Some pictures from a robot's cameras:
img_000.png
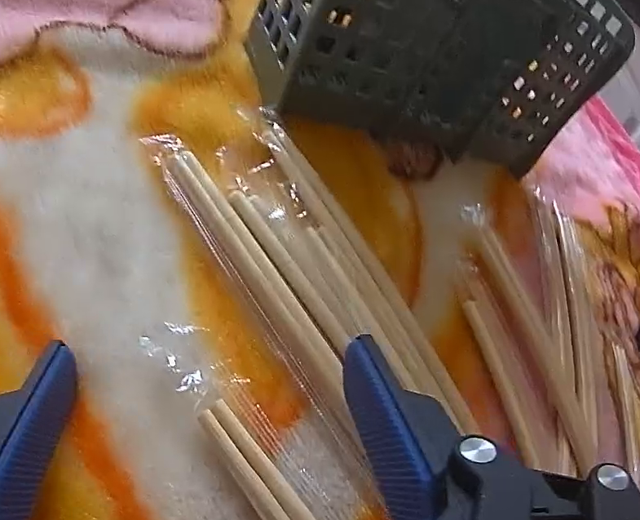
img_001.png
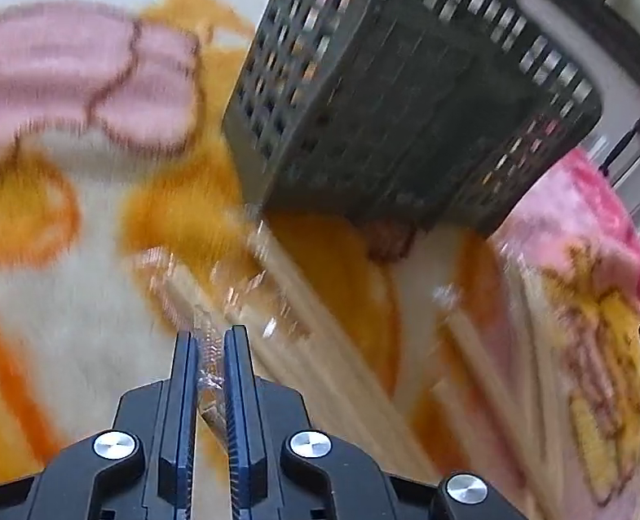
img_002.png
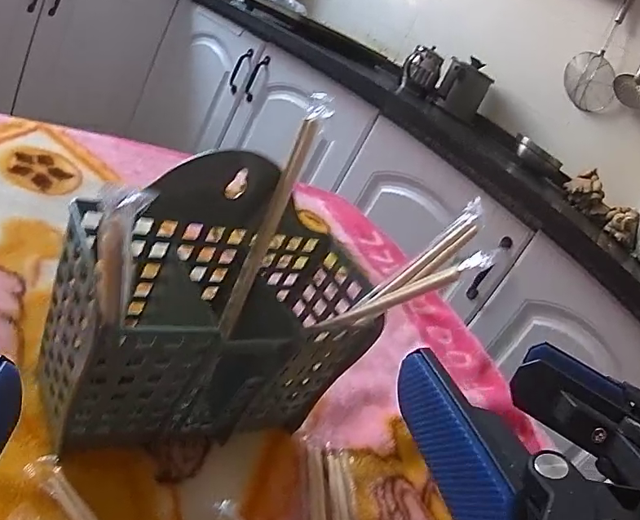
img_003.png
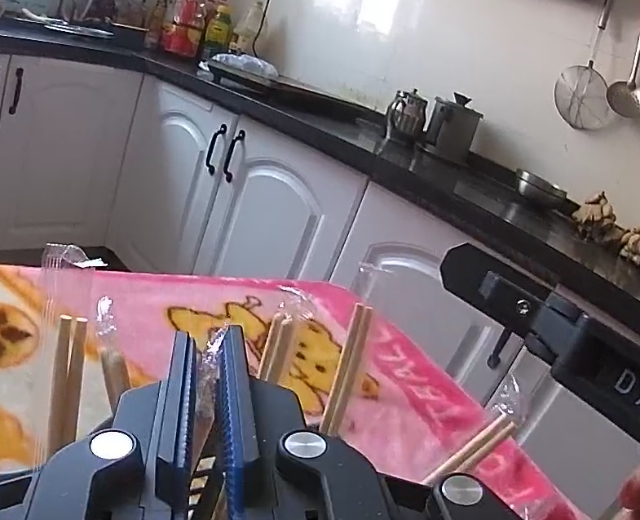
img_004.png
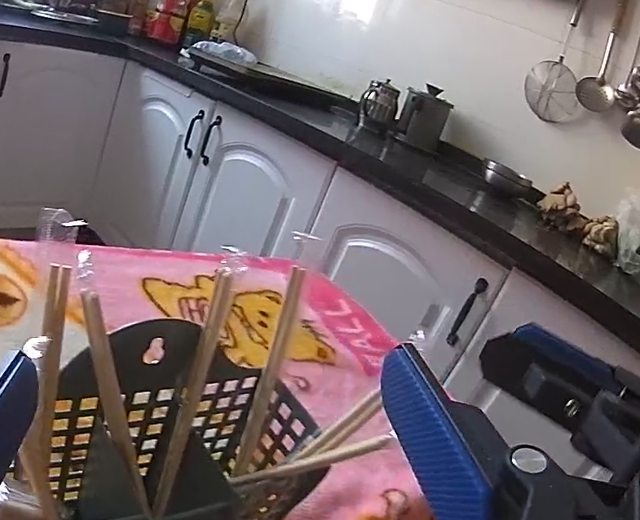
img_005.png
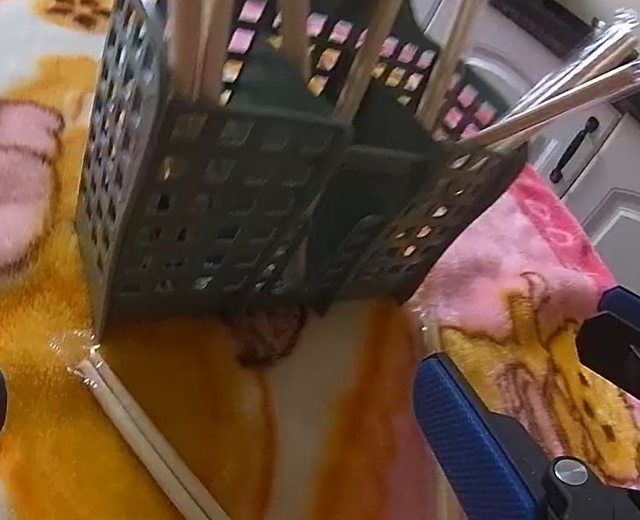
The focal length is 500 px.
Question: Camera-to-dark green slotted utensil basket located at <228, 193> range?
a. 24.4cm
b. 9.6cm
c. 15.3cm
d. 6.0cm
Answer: c

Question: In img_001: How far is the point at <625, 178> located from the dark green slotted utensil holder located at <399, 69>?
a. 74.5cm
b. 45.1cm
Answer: a

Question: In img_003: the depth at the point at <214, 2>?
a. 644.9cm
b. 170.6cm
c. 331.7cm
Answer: b

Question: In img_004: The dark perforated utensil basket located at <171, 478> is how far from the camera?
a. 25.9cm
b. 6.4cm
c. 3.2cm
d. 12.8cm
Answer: a

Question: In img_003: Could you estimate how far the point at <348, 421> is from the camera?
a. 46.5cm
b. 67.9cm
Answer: a

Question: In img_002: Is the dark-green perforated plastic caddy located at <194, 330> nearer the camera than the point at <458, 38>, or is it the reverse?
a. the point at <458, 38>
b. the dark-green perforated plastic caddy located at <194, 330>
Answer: b

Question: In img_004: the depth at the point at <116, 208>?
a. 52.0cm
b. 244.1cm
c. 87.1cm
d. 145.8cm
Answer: d

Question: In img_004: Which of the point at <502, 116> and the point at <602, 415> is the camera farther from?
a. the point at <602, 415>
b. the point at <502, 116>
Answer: b

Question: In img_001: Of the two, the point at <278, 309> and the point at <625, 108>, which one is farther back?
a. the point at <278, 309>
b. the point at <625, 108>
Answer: b

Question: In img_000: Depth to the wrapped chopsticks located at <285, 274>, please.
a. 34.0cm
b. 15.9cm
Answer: b

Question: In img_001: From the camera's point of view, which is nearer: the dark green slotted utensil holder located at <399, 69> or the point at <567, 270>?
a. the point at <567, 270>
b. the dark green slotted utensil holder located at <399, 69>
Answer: b

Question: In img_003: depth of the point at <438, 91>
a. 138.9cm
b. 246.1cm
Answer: a

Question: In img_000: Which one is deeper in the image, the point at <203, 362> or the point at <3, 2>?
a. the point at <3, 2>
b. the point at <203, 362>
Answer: a

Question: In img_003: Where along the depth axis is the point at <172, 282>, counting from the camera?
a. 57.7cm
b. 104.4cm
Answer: a

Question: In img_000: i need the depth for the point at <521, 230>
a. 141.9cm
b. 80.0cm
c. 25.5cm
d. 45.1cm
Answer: c

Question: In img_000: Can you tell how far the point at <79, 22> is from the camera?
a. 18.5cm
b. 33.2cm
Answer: a

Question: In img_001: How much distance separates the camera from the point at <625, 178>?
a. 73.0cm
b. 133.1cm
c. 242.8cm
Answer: a

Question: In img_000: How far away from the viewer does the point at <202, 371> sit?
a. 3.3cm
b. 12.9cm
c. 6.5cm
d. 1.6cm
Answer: b

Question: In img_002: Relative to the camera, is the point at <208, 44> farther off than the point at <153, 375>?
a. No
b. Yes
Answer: b

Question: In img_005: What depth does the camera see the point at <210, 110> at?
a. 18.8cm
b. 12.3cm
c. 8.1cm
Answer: b

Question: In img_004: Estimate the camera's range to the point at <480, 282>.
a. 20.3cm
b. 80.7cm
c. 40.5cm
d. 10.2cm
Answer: b

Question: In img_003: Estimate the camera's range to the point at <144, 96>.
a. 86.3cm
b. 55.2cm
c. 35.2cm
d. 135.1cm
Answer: d

